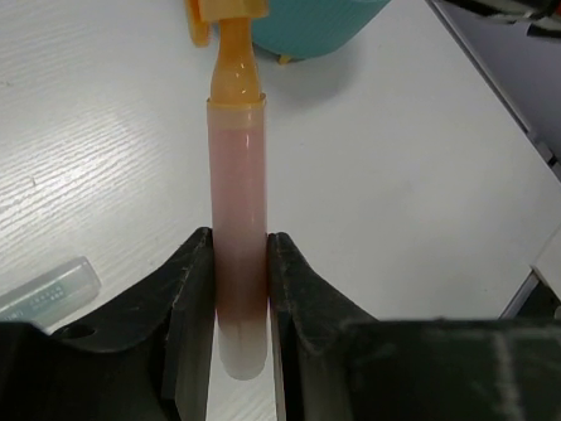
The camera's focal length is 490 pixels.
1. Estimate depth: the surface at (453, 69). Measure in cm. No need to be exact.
52
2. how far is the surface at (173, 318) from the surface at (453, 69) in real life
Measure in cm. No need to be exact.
51
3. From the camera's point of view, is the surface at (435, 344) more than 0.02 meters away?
yep
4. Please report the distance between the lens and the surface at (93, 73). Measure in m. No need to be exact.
0.32
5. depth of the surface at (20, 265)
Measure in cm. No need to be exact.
27
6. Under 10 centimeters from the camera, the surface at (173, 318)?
yep
